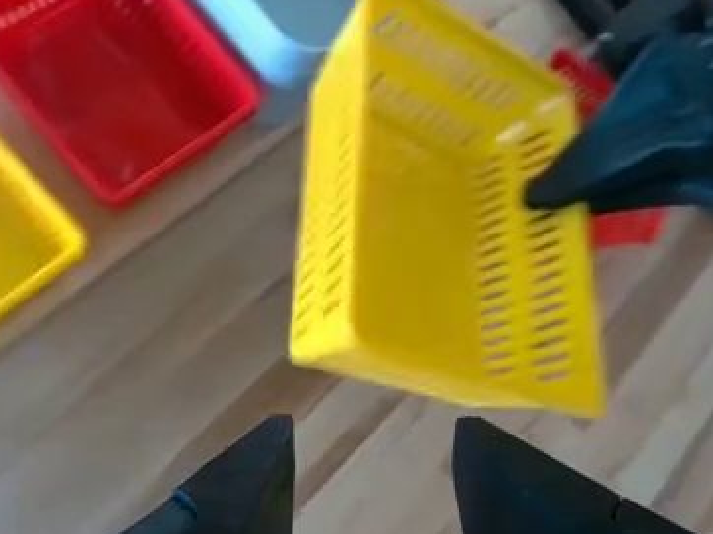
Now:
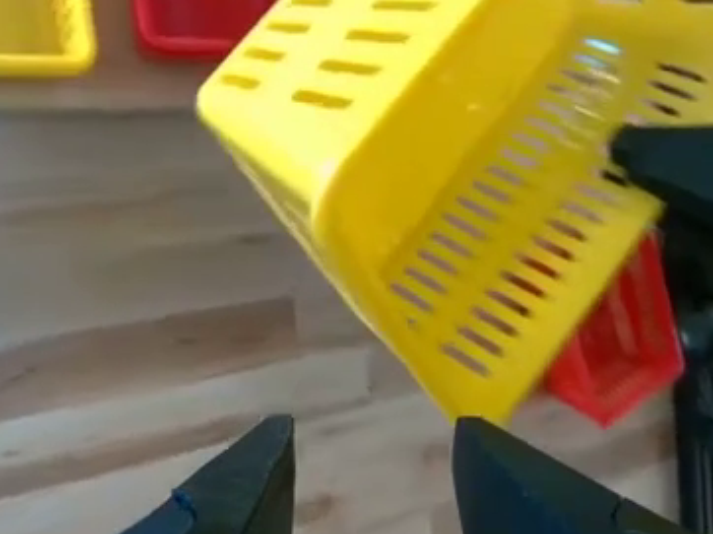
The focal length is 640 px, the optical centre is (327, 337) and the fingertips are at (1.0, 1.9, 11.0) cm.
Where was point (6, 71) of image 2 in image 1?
[34, 289]
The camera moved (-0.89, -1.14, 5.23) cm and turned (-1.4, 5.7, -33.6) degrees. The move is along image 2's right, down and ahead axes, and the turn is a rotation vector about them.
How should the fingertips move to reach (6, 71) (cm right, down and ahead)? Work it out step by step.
Same point in image 1: (34, 289)
Lens distortion: small
Without the rotation = (34, 289) rotated by (1.4, -5.7, 33.6) degrees = (41, 90)
Parallax in x = 41 - 6 = 35 px
Pixels from centre = 41 - 327 = -286 px
Depth = (focal length * move right - pixels from centre * move ahead) / parallax = (640 * (-0.89) - (-286) * 5.23) / 35 = (-569.6 - (-1495.78)) / 35 = 926.18 / 35 = 26.5 cm
Right of the camera ≈ -13.4 cm
Down from the camera ≈ -11.1 cm
Offset = (right, down, depth) - fingertips = (-13.4, -11.1, 26.5) - (1.0, 1.9, 11.0) = (-14.4, -13.0, 15.5) cm
Between the fingers? no
